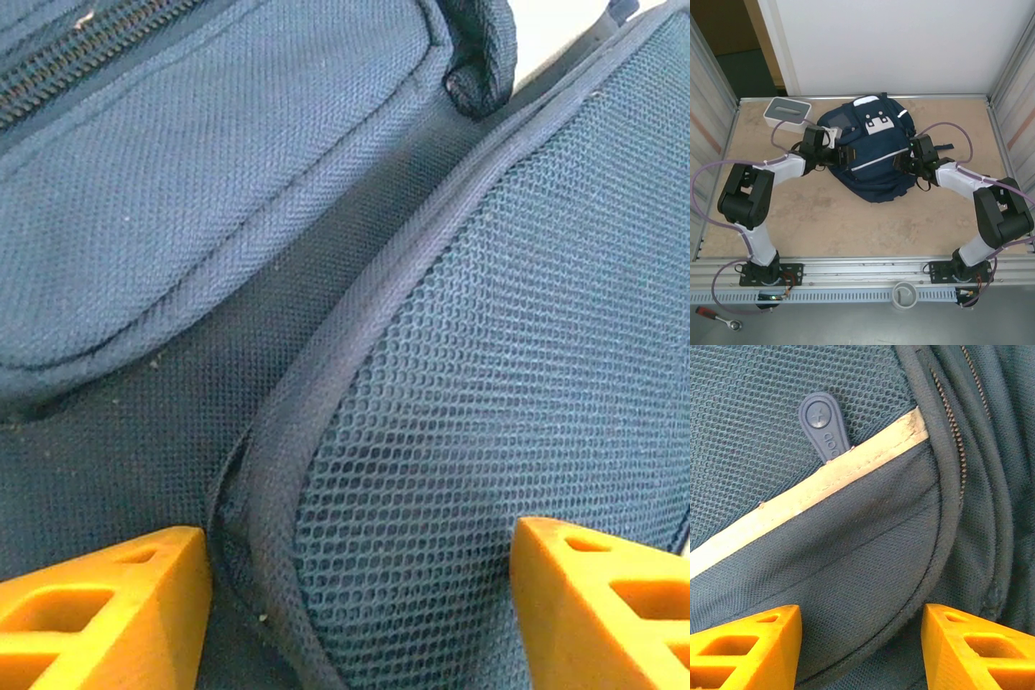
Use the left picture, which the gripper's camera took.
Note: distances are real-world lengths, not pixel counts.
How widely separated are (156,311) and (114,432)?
2.3 centimetres

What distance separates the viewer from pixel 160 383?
0.096 metres

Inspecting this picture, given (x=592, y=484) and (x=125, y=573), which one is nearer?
(x=125, y=573)

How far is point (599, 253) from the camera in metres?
0.128

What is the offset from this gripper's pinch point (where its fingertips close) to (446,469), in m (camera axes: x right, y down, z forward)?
(0.014, -0.014, 0.002)

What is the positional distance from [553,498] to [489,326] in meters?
0.036

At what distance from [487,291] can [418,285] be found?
0.055ft

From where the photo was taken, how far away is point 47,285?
0.080 metres

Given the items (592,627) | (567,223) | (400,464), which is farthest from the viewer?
(567,223)

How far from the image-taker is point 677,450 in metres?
0.140

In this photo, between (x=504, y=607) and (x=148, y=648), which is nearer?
(x=148, y=648)

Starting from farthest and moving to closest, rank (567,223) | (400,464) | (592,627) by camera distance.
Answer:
(567,223) > (400,464) > (592,627)

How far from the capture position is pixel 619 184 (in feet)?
0.437

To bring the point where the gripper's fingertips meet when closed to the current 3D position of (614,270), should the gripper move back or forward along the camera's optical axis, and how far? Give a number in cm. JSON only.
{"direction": "forward", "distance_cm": 3.7}

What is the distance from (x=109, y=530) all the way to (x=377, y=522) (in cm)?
4.5

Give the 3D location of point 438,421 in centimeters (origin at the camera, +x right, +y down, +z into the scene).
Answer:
(1.7, 1.4, 10.0)

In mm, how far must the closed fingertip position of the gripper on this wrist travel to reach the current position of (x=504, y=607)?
28

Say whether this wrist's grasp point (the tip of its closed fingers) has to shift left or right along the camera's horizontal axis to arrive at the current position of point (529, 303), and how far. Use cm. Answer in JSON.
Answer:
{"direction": "right", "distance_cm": 3.5}

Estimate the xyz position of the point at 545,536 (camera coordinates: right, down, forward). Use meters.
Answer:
(0.029, 0.028, 0.082)

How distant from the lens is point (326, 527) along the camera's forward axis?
0.273 ft

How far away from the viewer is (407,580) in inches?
3.54

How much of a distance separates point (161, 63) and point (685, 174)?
136 mm

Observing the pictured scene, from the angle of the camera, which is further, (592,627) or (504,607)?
(504,607)

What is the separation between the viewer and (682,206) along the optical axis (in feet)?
0.487

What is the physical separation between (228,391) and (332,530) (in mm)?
39

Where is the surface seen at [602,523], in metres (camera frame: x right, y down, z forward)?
(0.054, 0.038, 0.118)

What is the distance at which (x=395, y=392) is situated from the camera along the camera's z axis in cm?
9.4
